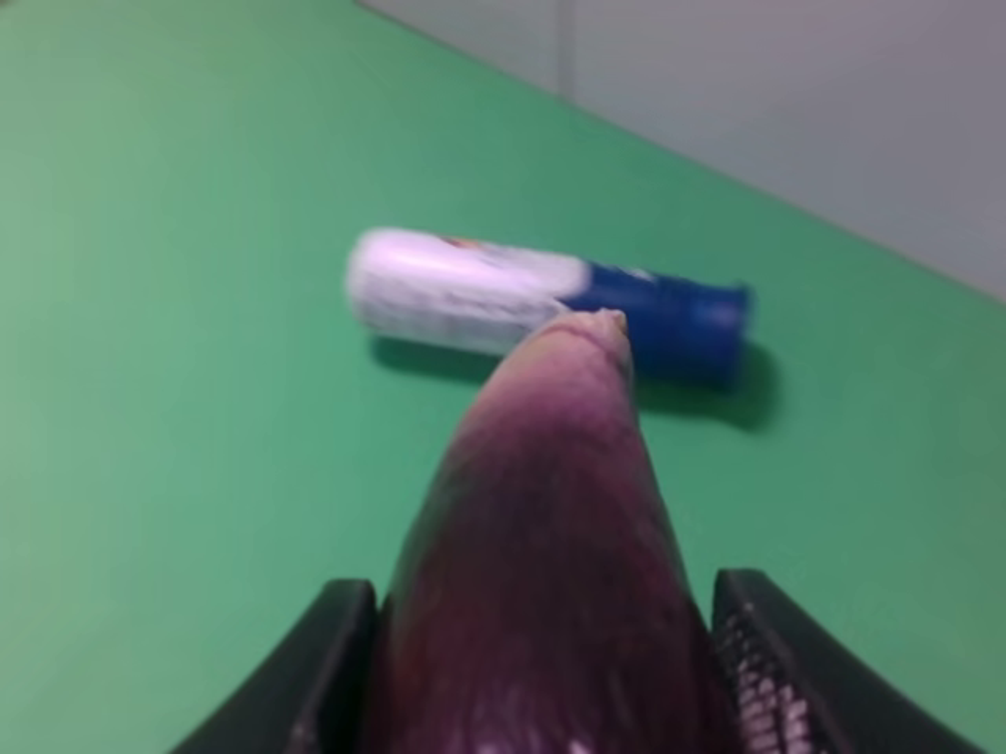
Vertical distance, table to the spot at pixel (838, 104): 0.061 meters.
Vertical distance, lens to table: 0.341 meters.
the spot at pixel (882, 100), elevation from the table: 0.071 meters.
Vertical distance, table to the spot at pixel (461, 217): 0.000 meters.
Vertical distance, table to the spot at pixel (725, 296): 0.042 meters.
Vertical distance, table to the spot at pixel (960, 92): 0.088 meters.
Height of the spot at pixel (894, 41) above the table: 0.098 meters.
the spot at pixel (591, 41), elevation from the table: 0.039 meters.
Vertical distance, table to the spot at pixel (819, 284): 0.000 meters.
